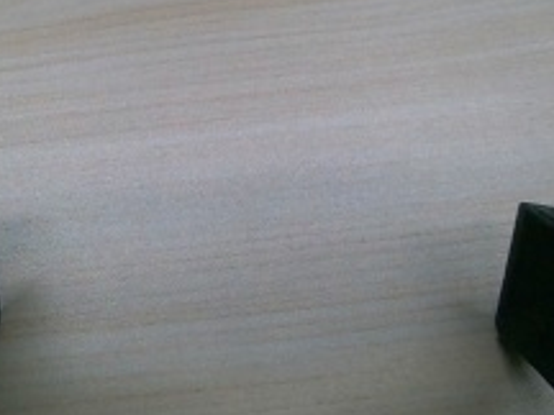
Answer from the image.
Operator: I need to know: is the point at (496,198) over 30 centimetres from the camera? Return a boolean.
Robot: false
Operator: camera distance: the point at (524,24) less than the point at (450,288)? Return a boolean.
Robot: false
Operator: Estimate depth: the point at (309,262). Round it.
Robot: 11 centimetres
